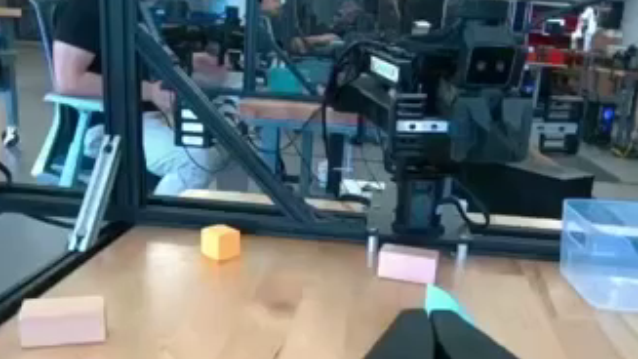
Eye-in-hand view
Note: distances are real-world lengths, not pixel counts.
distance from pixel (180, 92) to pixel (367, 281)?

approx. 30.9 centimetres

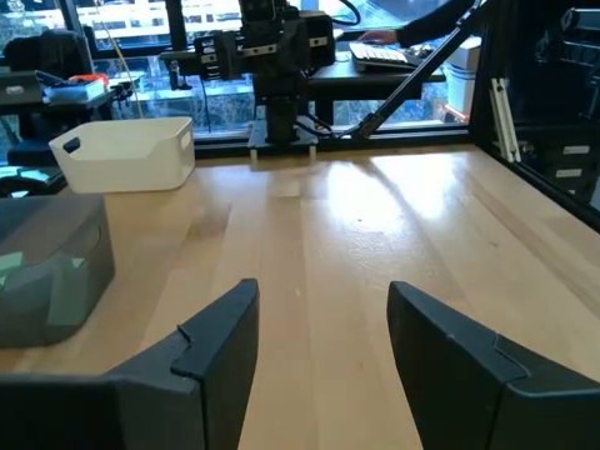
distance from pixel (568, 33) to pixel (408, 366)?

approx. 100.3 centimetres

